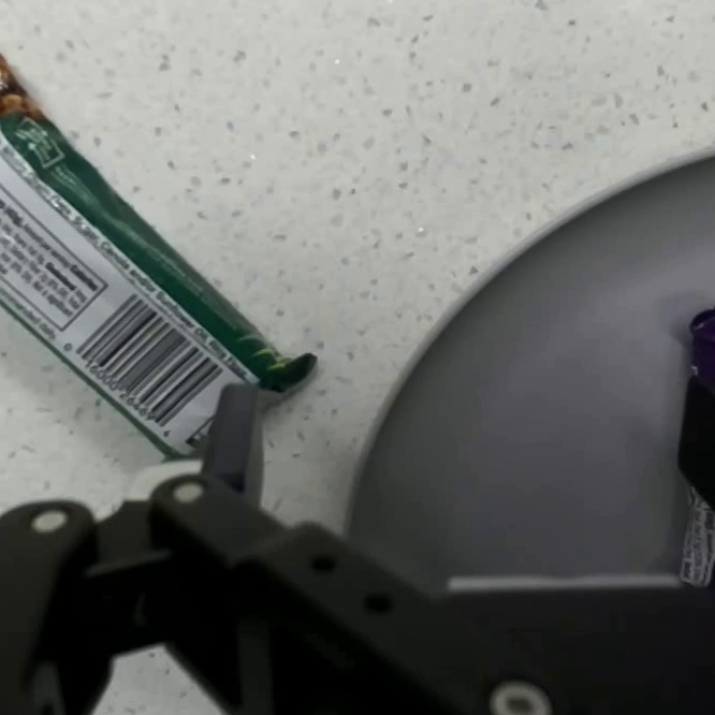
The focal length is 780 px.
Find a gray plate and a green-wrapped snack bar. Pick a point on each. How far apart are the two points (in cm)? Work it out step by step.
Gray plate: at (520, 478), depth ≈ 24.3 cm
Green-wrapped snack bar: at (19, 209), depth ≈ 19.9 cm
Difference across the image ≈ 15.8 cm
Depth difference = 24.3 - 19.9 = 4.4 cm
Total distance = sqrt(difference across the image^2 + depth difference^2) = sqrt(15.8^2 + 4.4^2) = 16.4 cm
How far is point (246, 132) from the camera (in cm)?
21.7
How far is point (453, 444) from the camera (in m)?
0.238
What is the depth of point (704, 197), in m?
0.212
